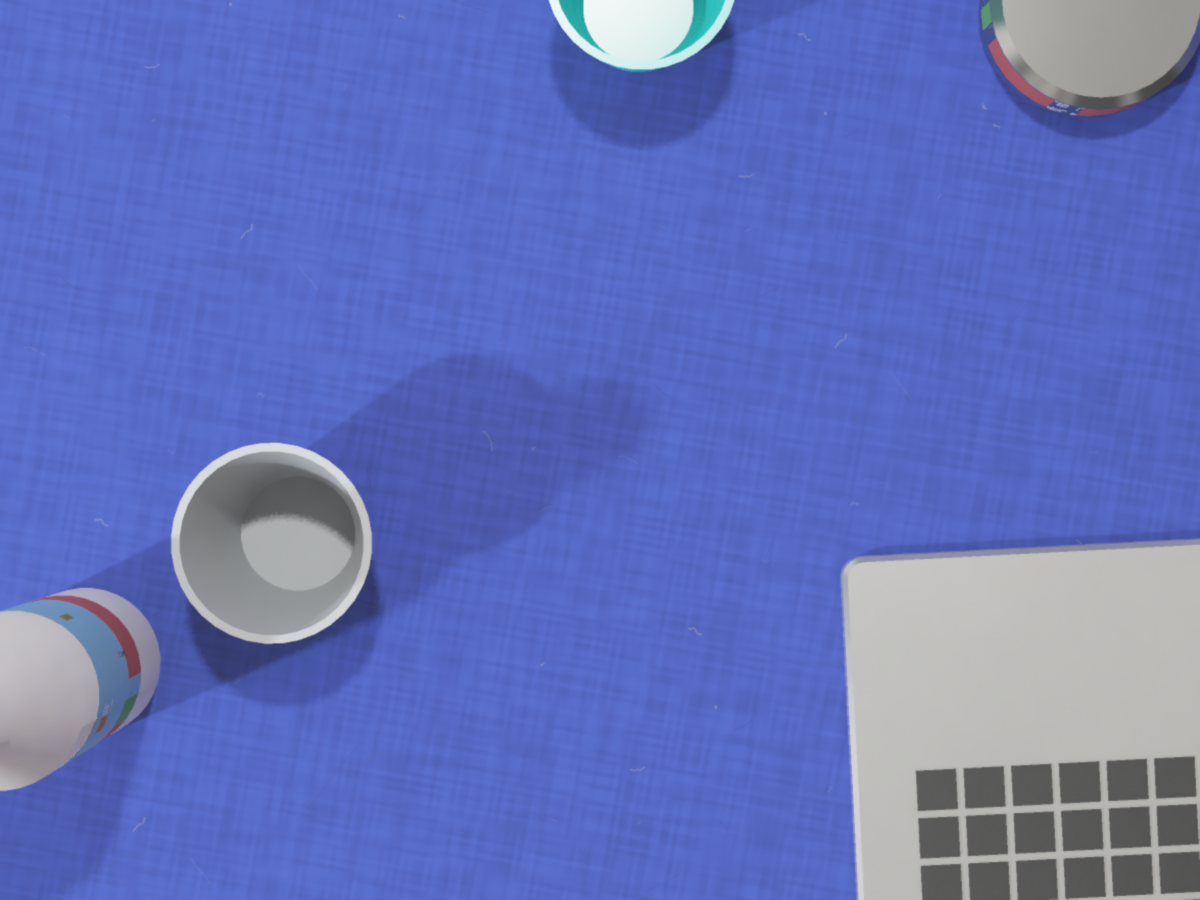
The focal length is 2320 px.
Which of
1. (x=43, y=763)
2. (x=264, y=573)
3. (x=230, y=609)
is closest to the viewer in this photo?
(x=43, y=763)

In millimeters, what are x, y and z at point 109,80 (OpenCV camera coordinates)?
(-197, -148, 932)

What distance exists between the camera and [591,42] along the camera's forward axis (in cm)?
89.5

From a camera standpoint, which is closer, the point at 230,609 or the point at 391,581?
the point at 230,609

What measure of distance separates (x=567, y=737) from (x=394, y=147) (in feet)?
0.812

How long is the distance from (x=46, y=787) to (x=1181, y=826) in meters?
0.455

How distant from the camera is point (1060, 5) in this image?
0.897 m

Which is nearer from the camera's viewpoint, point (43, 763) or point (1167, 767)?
point (43, 763)

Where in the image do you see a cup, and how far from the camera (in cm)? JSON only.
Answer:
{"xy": [271, 543], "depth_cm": 93.1}

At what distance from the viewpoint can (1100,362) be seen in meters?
0.934

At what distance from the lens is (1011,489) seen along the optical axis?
93.4cm

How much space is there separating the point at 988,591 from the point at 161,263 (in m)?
0.356

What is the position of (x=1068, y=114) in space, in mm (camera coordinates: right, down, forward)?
(186, -133, 922)

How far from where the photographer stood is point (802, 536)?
935 millimetres

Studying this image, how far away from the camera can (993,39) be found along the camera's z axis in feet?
2.977

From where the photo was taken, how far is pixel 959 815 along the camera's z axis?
36.38 inches

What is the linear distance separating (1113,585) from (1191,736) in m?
0.068

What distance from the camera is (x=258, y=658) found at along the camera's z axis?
36.82 inches
